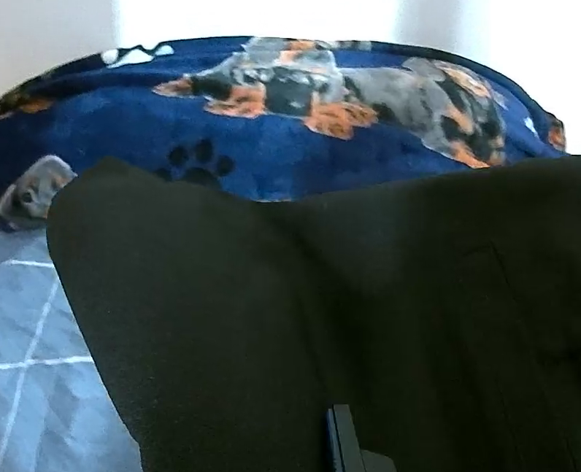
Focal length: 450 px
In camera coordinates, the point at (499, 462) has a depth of 12.0 cm.
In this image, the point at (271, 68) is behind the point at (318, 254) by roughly 33.1 cm.
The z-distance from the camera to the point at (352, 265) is 16.7 cm.
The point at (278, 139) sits 44.5 cm from the camera.
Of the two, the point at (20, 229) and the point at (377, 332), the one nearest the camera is the point at (377, 332).
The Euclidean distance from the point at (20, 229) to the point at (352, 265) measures 43.1 cm.
